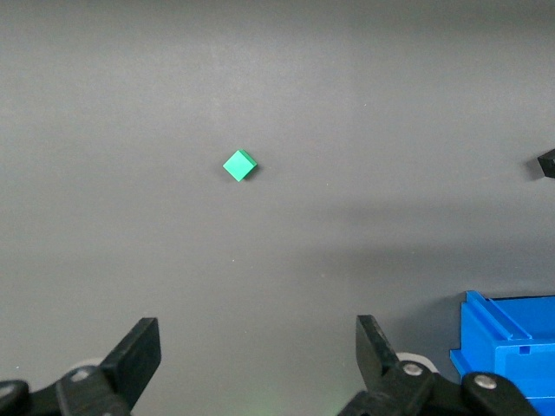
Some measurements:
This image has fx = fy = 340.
width of the green cube in scene (millimetres): 41
